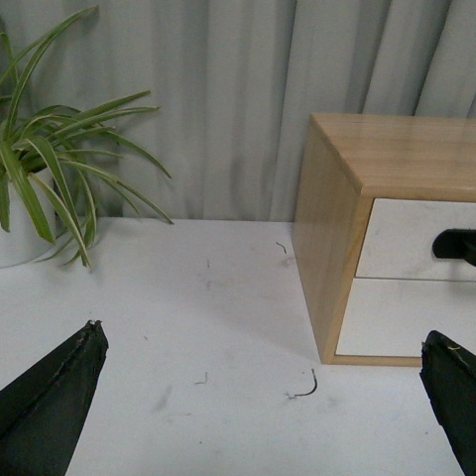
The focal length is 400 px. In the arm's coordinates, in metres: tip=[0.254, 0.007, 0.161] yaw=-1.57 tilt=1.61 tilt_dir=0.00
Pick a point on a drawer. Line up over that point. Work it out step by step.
Drawer: at (411, 239)
Spot straight below the gripper: below the image
Offset right in the image ≈ 0.160 m
Offset up in the image ≈ 0.224 m
Image right, in the arm's axes = (cos(yaw), sin(yaw)) = (cos(-1.57), sin(-1.57)) = (0.001, -1.000)
Image up, in the arm's axes = (-sin(yaw), cos(yaw)) = (1.000, 0.001)
Move = offset right · image right + offset up · image up = 0.160 · (0.001, -1.000) + 0.224 · (1.000, 0.001) = (0.224, -0.160) m
New position = tip + move = (0.254, 0.007) + (0.224, -0.160) = (0.478, -0.153) m
Distance to move = √(0.224² + (-0.160)²) = 0.275 m
Lined up to begin with (within 0.02 m)? 0.275 ≥ 0.02, so no
